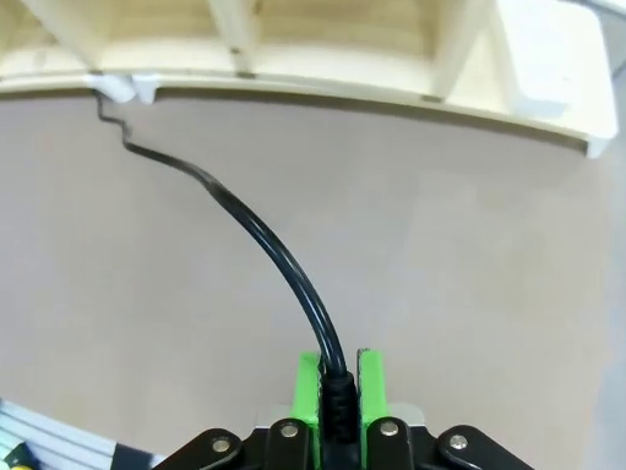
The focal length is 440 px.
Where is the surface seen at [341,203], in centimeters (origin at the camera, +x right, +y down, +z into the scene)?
(2.9, -3.3, 46.5)

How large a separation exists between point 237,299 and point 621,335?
1231 millimetres

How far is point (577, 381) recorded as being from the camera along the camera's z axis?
41.0cm

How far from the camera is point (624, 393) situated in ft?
3.456

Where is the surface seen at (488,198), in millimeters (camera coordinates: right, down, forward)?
(190, -41, 457)

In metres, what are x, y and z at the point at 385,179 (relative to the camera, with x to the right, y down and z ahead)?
(0.077, -0.060, 0.468)

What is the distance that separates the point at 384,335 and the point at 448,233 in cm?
12.7

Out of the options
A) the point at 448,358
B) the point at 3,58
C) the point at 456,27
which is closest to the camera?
the point at 456,27

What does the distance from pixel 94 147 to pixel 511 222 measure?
496 mm

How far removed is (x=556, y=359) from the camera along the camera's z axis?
417 mm

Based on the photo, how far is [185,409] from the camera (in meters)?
0.432

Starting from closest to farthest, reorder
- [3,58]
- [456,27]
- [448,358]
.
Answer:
[456,27] → [448,358] → [3,58]

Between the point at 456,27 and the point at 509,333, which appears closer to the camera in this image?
the point at 456,27

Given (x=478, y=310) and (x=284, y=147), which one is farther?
(x=284, y=147)

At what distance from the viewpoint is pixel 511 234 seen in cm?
44.8

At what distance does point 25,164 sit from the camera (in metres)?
0.503

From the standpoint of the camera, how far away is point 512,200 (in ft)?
1.493

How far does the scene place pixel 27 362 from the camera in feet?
1.480

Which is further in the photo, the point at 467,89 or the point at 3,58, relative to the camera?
the point at 3,58

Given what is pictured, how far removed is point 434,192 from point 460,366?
0.607ft

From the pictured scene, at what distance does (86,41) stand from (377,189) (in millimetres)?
361

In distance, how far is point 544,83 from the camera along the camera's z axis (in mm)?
386

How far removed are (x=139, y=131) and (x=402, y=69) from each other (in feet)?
1.018
